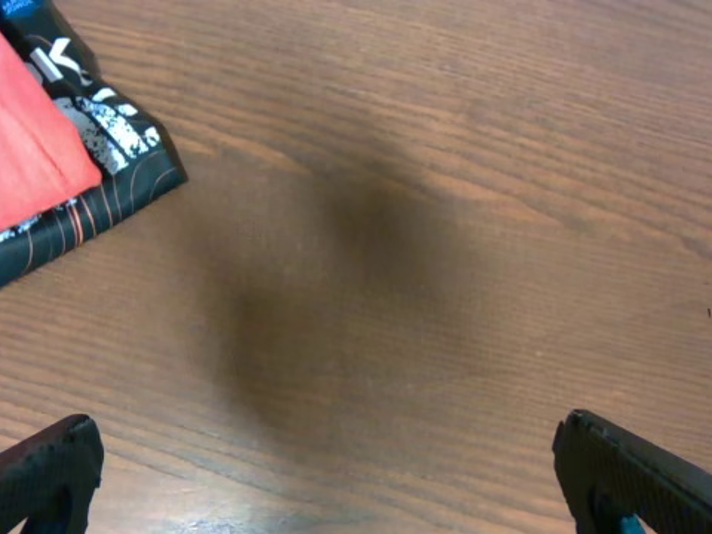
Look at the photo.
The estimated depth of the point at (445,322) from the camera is 27.9 cm.
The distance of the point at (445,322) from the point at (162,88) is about 22.9 cm.
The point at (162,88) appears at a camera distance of 30.1 cm.
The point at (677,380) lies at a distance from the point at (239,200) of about 27.7 cm.
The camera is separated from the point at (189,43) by 31.5 cm.
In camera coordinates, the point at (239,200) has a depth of 28.4 cm.
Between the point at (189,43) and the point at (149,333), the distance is 19.6 cm.
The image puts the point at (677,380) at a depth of 28.8 cm.
